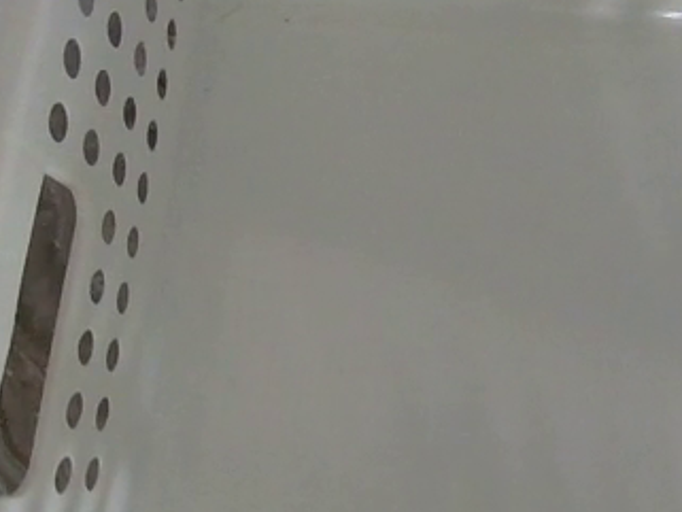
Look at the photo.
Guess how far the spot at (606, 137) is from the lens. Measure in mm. About 234 mm from the camera.
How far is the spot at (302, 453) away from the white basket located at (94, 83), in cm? They're about 10.7 cm apart.
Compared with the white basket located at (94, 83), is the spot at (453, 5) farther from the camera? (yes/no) Yes
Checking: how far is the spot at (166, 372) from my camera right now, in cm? The depth is 22.9 cm.
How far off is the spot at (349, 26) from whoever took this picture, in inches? 9.8 in from the camera.
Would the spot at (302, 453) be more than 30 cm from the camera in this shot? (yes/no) No
